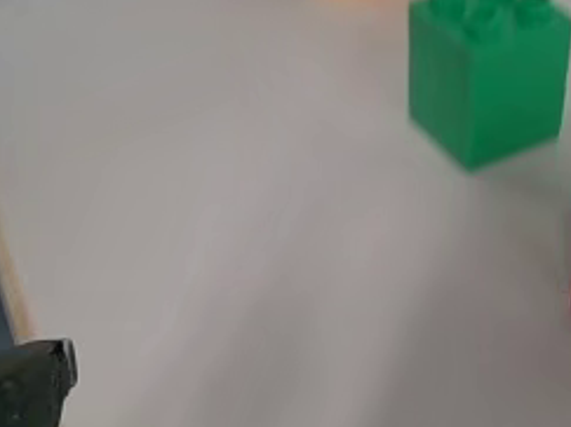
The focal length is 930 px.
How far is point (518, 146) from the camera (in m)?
0.25
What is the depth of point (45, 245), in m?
0.24
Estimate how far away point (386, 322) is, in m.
0.21
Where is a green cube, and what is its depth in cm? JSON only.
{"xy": [489, 41], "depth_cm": 22.6}
